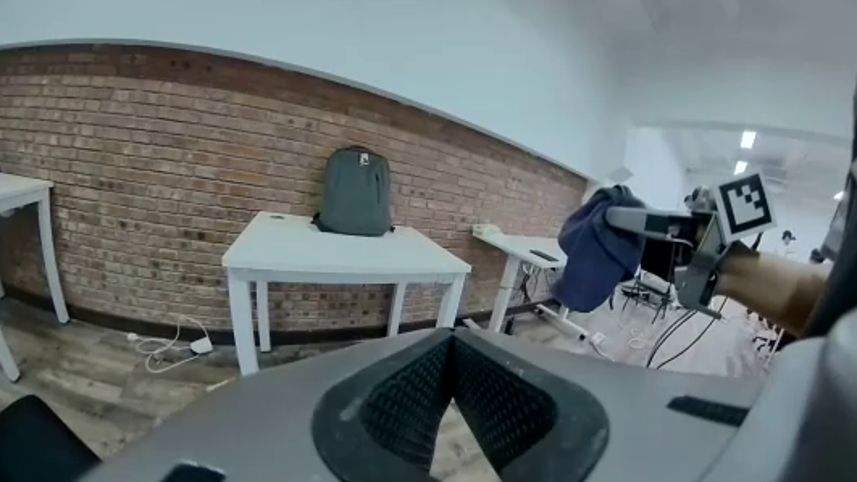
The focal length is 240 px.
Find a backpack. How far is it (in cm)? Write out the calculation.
Position in the image: (357, 182)
Edges: (324, 188), (390, 193)
Apparent span = sqrt((390 - 324)**2 + (193 - 188)**2) = 66 px
Actual span ~ 28.1 cm
Depth = focal length * actual span / apparent span = 240 * 28.1 / 66 = 102.2 cm
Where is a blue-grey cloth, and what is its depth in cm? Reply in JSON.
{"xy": [606, 257], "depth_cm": 28.3}
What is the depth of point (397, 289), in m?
1.355
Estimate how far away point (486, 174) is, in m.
1.610
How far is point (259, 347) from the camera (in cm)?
101.4
